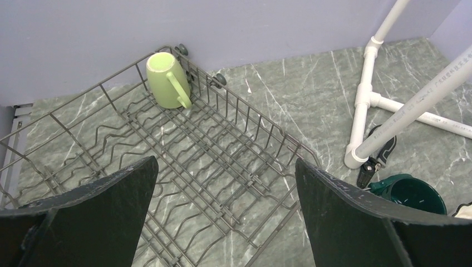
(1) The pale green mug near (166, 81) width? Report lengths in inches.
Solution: about 3.2 in
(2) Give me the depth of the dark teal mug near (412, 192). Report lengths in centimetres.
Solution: about 42.2 cm
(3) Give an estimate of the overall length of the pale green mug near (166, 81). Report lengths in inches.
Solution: about 4.8 in
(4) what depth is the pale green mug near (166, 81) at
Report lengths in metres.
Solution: about 0.480 m
